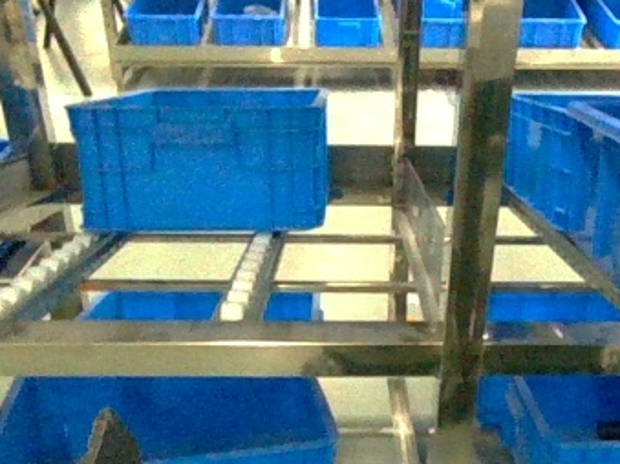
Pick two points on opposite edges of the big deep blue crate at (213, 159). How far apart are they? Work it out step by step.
Real span ≈ 31.2 cm
Edge pixels: (79, 159), (328, 159)
Span in the image = 328 − 79 = 249 px
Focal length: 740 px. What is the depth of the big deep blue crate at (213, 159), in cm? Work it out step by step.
Depth = focal length × real span ÷ span in the image = 740 × 31.2 ÷ 249 = 92.7 cm
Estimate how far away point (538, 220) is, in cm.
106.3
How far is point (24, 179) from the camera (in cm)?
123.4
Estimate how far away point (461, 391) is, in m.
0.697
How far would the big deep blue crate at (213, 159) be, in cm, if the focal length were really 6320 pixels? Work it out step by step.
Depth = focal length × real span ÷ span in the image = 6320 × 31.2 ÷ 249 = 791.9 cm
